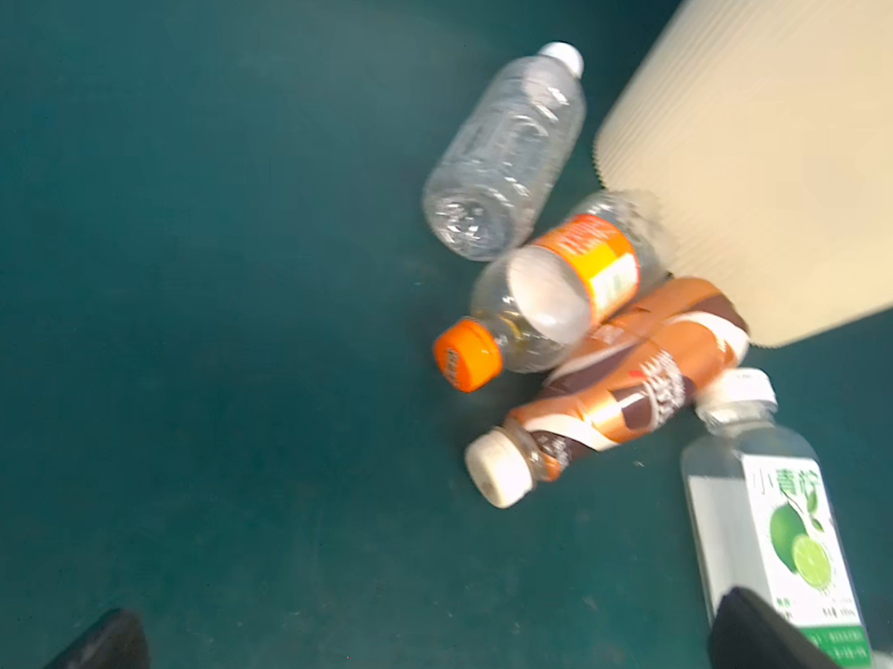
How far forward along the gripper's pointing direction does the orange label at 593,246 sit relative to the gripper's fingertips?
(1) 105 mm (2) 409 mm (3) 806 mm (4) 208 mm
(4) 208 mm
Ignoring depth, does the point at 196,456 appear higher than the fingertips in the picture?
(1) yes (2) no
(1) yes
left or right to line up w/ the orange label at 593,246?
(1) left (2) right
(2) right
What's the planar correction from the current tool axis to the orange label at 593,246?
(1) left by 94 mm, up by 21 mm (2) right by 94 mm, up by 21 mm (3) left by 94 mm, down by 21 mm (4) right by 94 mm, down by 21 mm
(4) right by 94 mm, down by 21 mm
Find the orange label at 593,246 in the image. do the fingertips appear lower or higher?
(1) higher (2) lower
(2) lower
